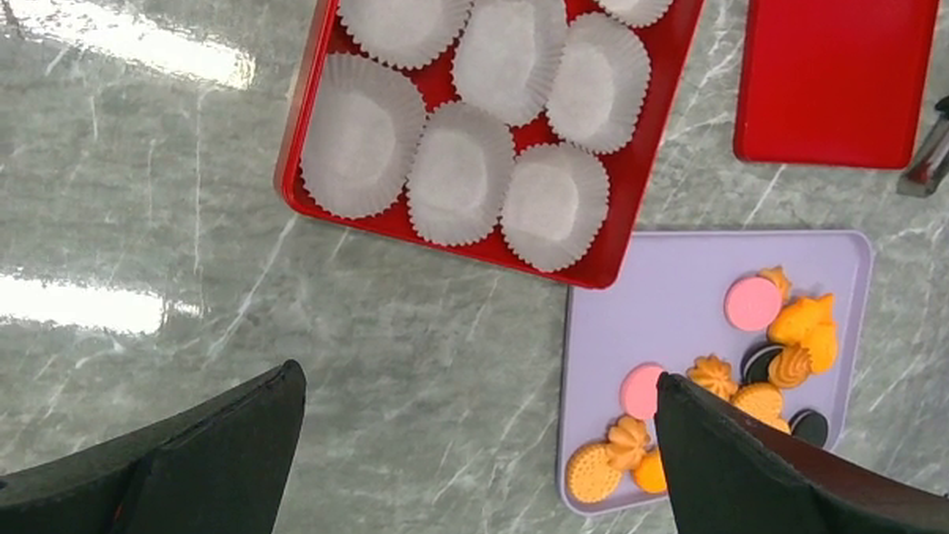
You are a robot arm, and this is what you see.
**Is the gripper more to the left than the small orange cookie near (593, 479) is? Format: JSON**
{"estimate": true}

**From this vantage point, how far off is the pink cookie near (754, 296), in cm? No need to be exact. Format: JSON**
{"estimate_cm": 49}

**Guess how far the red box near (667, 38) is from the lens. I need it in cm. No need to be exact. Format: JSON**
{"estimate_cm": 38}

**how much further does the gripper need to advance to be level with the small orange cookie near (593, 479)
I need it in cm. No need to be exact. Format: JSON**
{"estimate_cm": 12}

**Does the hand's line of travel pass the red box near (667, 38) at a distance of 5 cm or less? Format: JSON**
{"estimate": false}

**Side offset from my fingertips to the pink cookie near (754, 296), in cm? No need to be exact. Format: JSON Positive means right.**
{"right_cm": 20}

